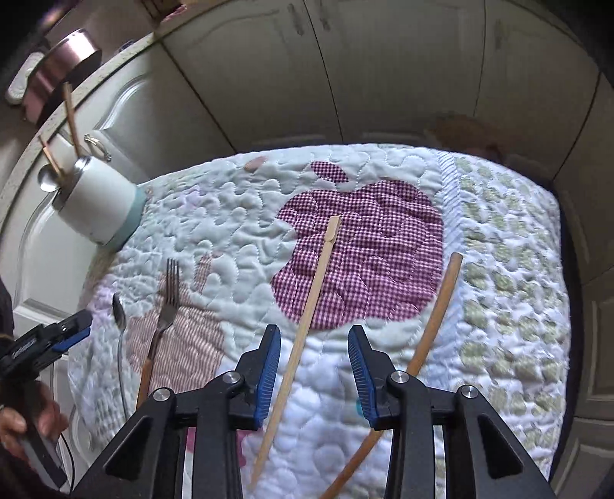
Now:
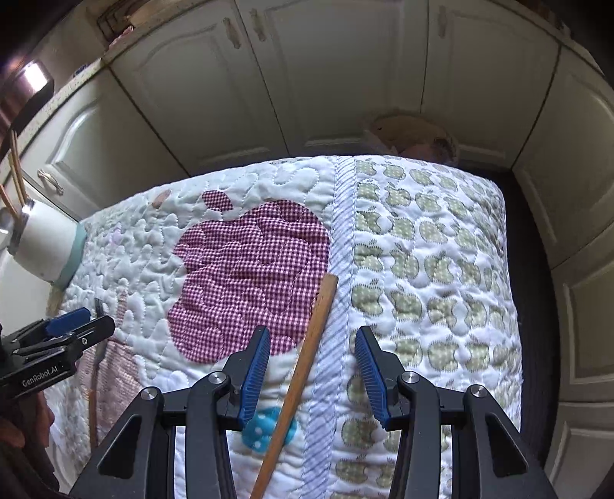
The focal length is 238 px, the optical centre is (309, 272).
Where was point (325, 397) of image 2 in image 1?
[442, 360]
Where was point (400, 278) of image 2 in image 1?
[497, 261]
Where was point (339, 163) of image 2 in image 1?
[441, 157]
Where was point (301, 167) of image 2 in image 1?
[409, 155]
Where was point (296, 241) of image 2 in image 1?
[414, 219]
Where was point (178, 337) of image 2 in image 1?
[287, 302]
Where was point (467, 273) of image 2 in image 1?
[542, 264]
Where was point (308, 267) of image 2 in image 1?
[427, 243]
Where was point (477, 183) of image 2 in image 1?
[541, 192]
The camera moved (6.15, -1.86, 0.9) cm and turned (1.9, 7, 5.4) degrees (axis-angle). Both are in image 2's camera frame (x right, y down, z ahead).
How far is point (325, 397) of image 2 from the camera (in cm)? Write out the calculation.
In image 1: (442, 360)
Lens distortion: too large to triangulate
Depth by eye ≈ 11.7 cm
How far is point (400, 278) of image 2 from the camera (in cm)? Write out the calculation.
In image 1: (497, 261)
Lens distortion: too large to triangulate
Depth by eye ≈ 13.5 cm
